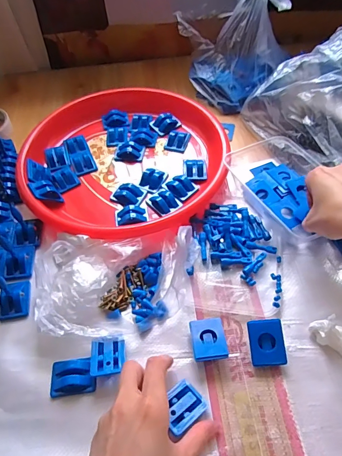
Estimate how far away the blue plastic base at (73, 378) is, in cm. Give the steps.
Opposite edges: (51, 378), (96, 378)
Physical size ≈ 4.5 cm
Apparent size = 96 - 51 = 45 px
Focal length ≈ 360 px
Distance from the camera = focal length * physical size / apparent size = 360 * 4.5 / 45 = 36.0 cm
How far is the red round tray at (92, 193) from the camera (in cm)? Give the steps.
Opposite edges: (16, 169), (227, 170)
Physical size ≈ 31.4 cm
Apparent size = sqrt((227 - 16)^2 + (170 - 169)^2) = 211 px
Distance from the camera = focal length * physical size / apparent size = 360 * 31.4 / 211 = 53.6 cm
